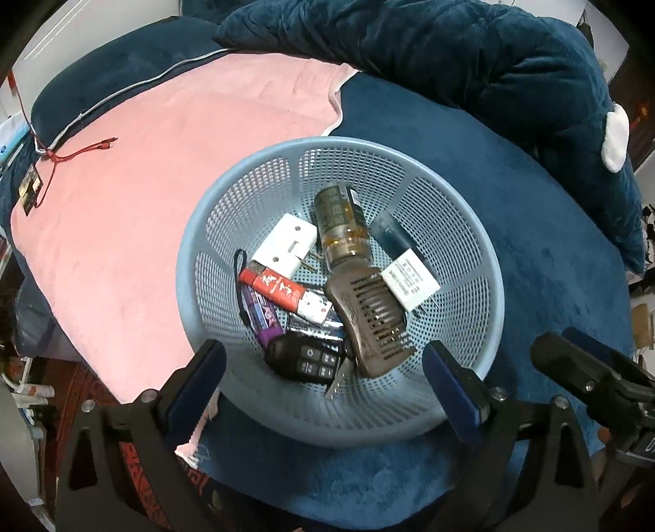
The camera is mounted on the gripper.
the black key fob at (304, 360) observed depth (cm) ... 18.6
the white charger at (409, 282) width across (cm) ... 3.9
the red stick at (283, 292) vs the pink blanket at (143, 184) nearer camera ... red stick
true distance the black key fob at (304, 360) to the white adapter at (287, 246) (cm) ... 10.3
